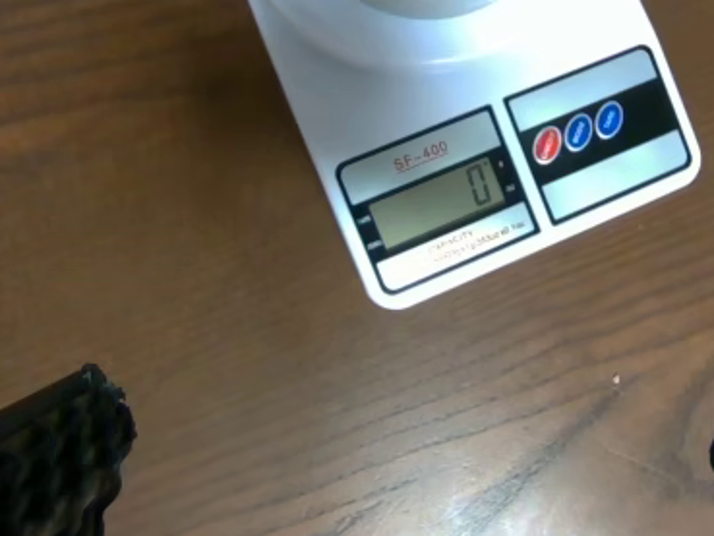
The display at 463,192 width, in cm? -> 2
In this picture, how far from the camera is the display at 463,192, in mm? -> 250
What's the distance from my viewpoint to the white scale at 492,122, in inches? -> 10
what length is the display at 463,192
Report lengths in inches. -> 2
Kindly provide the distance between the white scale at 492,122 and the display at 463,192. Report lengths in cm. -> 3
